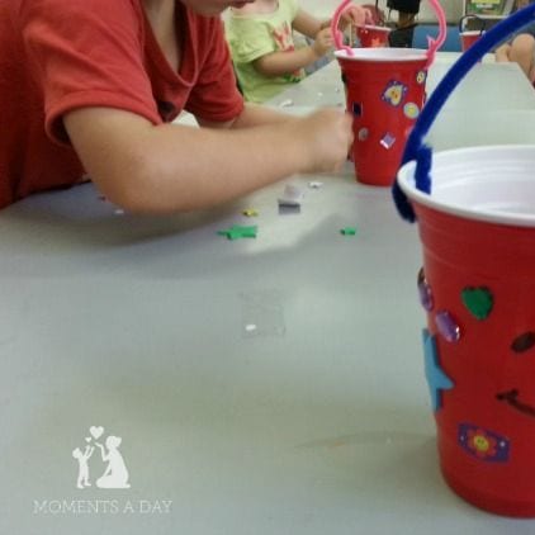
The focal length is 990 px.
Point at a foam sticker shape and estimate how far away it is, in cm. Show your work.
Location: (434, 372)
Opposite edges: (426, 328), (440, 407)
Apparent span = sqrt((440 - 426)^2 + (407 - 328)^2) = 80 px
Actual span ≈ 2.8 cm
Distance from the camera = focal length * actual span / apparent span = 990 * 2.8 / 80 = 34.6 cm
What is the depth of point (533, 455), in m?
0.34
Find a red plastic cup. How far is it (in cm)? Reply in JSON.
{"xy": [531, 311], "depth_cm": 32.0}
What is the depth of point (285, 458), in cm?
37.3
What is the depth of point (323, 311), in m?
0.48
